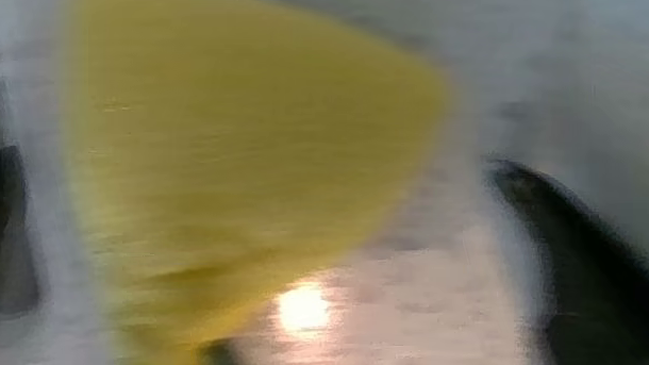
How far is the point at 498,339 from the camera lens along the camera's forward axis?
0.168 m

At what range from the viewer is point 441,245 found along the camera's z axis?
16.1 cm

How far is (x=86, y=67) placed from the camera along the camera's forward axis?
128 millimetres

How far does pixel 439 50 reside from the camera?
0.144 metres

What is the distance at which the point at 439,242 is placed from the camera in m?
0.161

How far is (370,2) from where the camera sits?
0.138m

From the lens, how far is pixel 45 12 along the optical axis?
12.6 centimetres

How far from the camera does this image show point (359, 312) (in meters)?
0.165

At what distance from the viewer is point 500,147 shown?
0.506 ft
